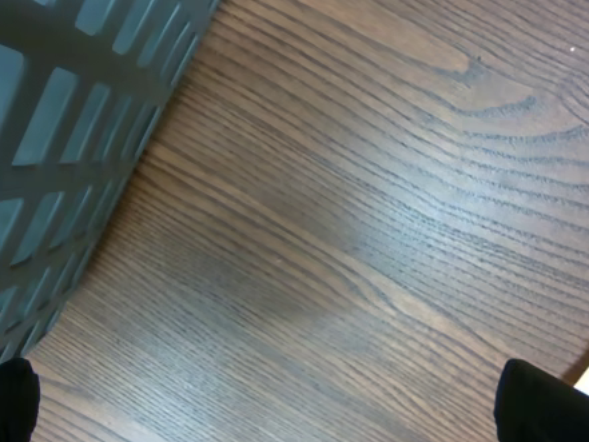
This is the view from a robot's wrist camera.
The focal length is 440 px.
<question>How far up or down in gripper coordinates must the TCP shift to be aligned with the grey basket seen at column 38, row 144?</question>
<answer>1.6 inches up.</answer>
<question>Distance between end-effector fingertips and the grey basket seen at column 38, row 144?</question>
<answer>3.4 inches.</answer>
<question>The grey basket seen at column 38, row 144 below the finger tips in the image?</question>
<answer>No.</answer>
